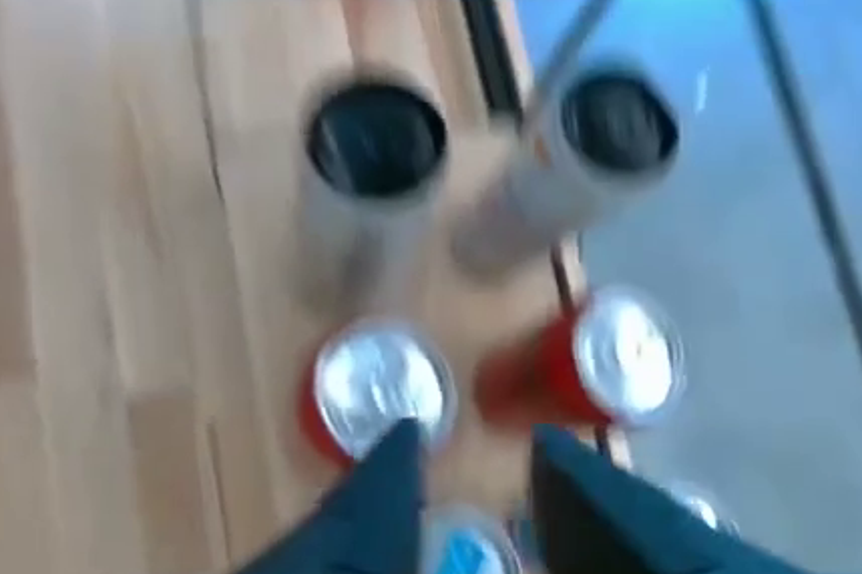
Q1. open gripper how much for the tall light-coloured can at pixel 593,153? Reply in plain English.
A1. A grasp on the tall light-coloured can at pixel 593,153 requires a jaw opening of about 4.9 centimeters.

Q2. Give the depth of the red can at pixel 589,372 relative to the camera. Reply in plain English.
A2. Seen from the camera, the red can at pixel 589,372 lies at a depth of 27.8 centimeters.

